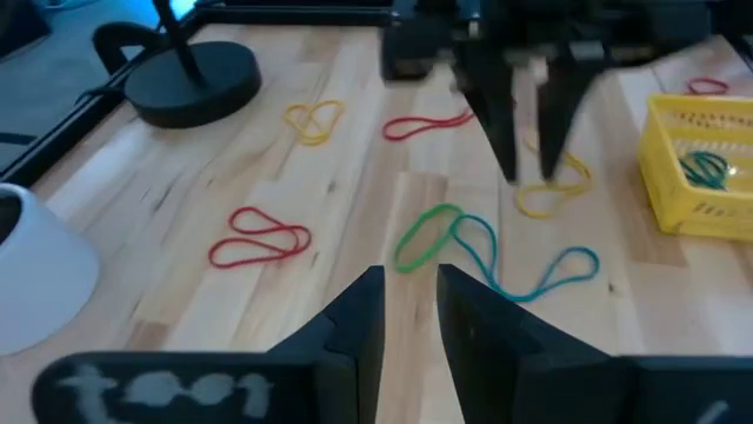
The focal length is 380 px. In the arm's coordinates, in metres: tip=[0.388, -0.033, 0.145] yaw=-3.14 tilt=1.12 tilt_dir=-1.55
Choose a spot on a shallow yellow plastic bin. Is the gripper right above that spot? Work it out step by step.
Shallow yellow plastic bin: at (704, 124)
Spot straight below the gripper: below the image
Gap right in the image ≈ 0.256 m
Gap up in the image ≈ 0.212 m
Image right, in the arm's axes = (cos(yaw), sin(yaw)) = (cos(-3.14), sin(-3.14)) = (-1.000, -0.002)
Image up, in the arm's axes = (-sin(yaw), cos(yaw)) = (0.002, -1.000)
Move = gap right * image right + gap up * image up = 0.256 * (-1.000, -0.002) + 0.212 * (0.002, -1.000) = (-0.256, -0.213) m
Target = tip + move = (0.388, -0.033) + (-0.256, -0.213) = (0.132, -0.246) m
Length of the move = sqrt((-0.256)^2 + (-0.213)^2) = 0.333 m
Lined up (within 0.02 m)? 0.333 >= 0.02, so no
